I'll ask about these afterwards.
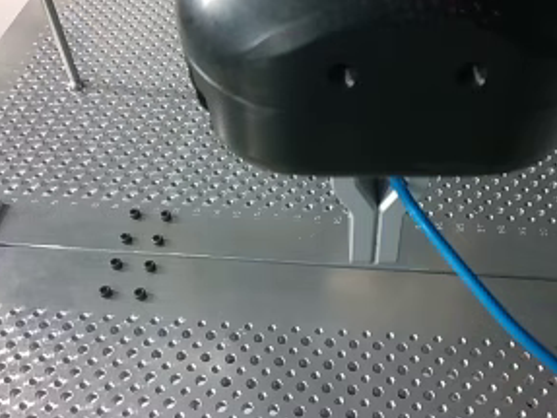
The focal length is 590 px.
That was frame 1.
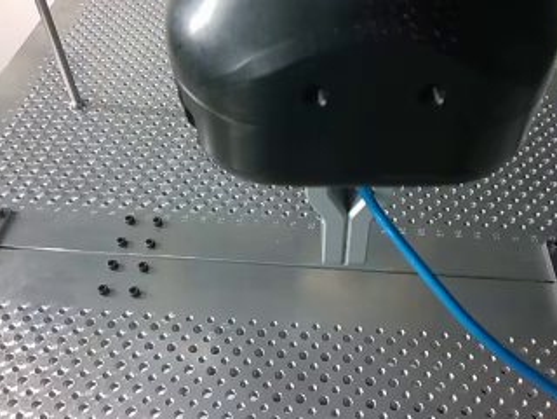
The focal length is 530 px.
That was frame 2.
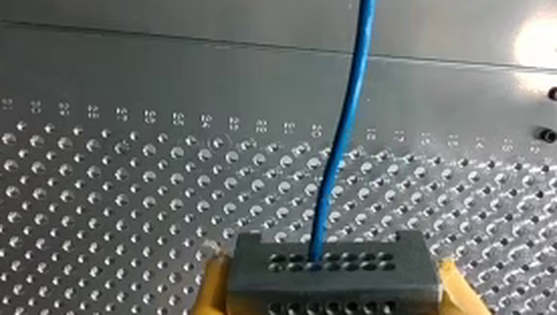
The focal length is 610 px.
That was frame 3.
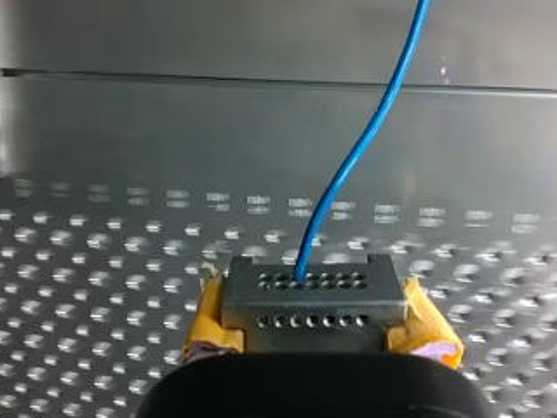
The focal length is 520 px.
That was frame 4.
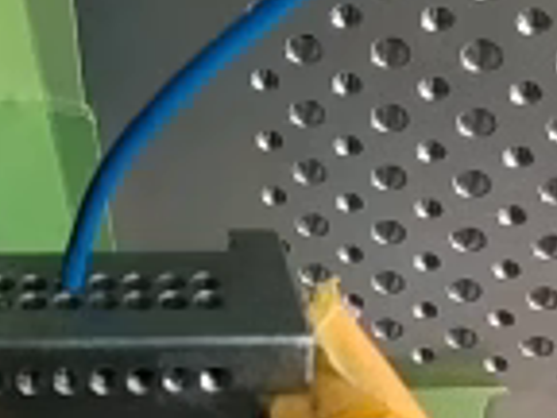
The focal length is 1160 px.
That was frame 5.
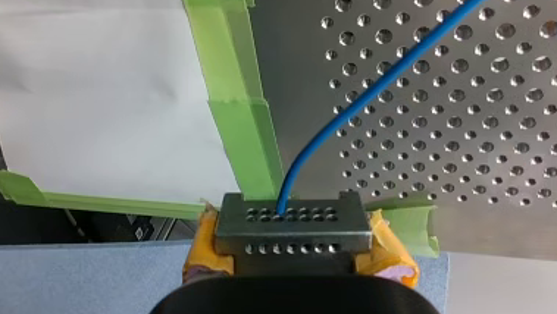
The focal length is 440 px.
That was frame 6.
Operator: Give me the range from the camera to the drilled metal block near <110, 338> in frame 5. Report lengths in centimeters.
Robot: 11.7
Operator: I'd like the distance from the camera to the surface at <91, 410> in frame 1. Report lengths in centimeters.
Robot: 46.1
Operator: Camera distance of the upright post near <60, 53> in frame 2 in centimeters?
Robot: 66.0
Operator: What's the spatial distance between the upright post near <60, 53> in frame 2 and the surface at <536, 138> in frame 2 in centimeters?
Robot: 60.0
